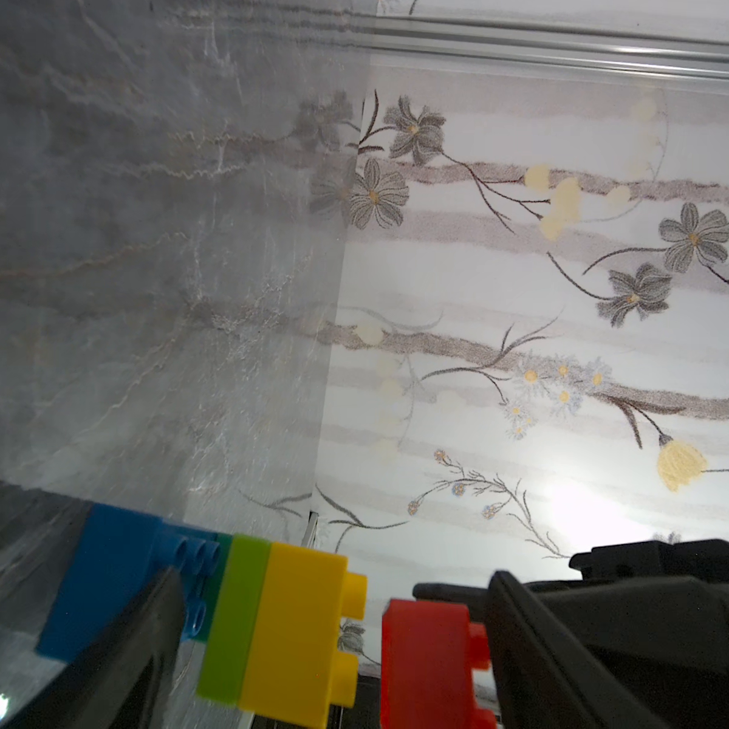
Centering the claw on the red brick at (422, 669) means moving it 23 millimeters to the right and 18 millimeters down.
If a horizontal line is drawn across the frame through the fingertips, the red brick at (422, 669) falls below it.
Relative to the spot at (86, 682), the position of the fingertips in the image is higher.
